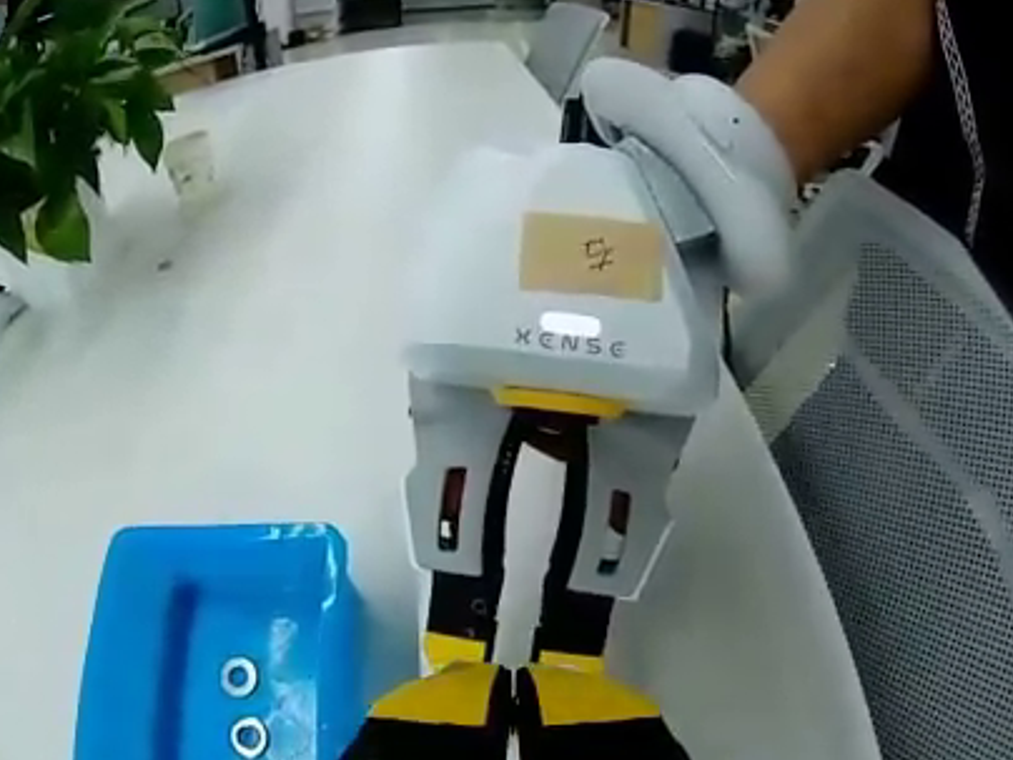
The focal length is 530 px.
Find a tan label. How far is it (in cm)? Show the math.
Position in the image: (575, 254)
Endpoints: (523, 249), (663, 263)
Size in pixels = sqrt((663 - 523)^2 + (263 - 249)^2) = 141 px
Actual size: about 2.5 cm
Depth = focal length * actual size / size in pixels = 530 * 2.5 / 141 = 9.4 cm
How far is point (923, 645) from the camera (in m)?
0.213
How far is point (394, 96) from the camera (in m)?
0.808
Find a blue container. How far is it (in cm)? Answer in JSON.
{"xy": [194, 600], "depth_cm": 22.9}
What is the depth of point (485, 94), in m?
0.806
